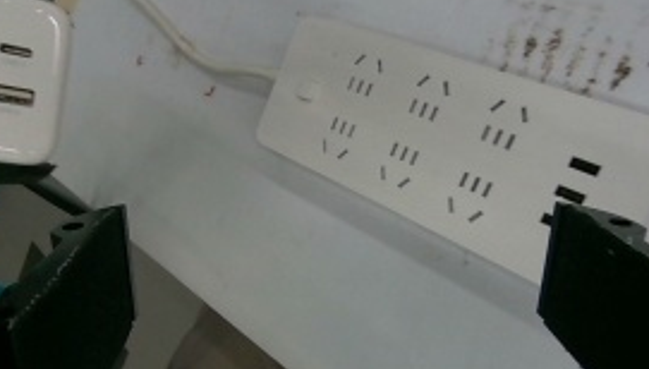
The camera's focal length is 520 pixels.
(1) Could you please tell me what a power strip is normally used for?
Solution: Powering several electrical devices
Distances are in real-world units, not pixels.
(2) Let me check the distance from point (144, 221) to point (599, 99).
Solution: 34 centimeters
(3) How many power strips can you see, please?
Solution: There is one power strip in view.
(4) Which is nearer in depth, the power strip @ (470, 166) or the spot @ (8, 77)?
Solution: the spot @ (8, 77)
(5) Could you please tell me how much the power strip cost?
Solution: Sorry, the photo can't show that.
